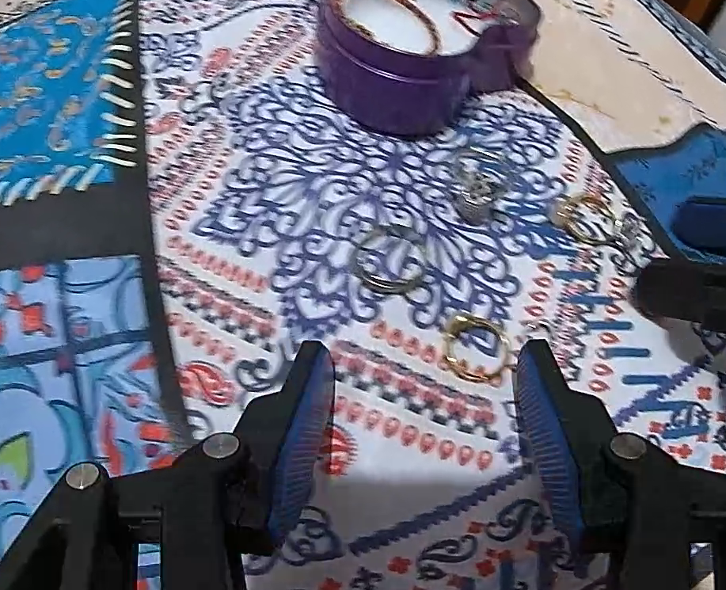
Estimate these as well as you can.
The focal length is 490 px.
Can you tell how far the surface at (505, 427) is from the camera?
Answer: Approximately 4.8 inches.
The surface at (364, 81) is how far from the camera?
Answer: 6.1 inches from the camera.
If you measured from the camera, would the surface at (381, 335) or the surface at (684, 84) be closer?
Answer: That's the surface at (381, 335).
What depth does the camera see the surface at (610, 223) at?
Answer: 6.0 inches from the camera.
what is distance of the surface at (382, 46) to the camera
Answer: About 5.7 inches.
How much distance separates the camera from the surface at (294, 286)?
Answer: Maybe 5.7 inches.
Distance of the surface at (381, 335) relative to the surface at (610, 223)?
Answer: Looks like 3.5 inches.
